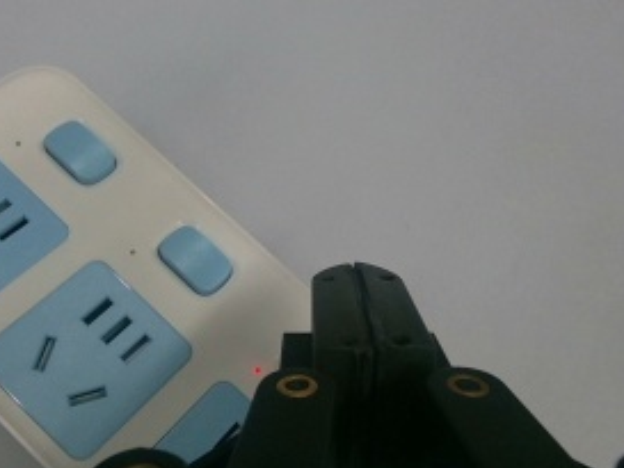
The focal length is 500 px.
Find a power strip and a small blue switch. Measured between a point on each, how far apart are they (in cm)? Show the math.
Power strip: at (83, 286), depth ≈ 11.7 cm
Small blue switch: at (78, 151), depth ≈ 12.7 cm
Gap in the image plane ≈ 3.5 cm
Depth gap = 12.7 − 11.7 = 1.0 cm
Total distance = √(gap in the image plane² + depth gap²) = √(3.5² + 1.0²) = 3.6 cm
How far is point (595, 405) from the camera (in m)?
0.169
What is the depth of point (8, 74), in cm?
16.5
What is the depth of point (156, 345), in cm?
11.6
